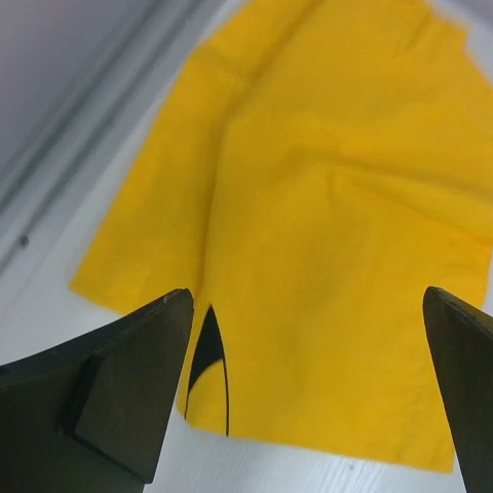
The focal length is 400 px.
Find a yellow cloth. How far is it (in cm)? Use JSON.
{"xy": [334, 166], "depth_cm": 30.4}
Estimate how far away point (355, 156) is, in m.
0.312
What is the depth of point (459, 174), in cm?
34.0
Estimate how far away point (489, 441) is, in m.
0.095
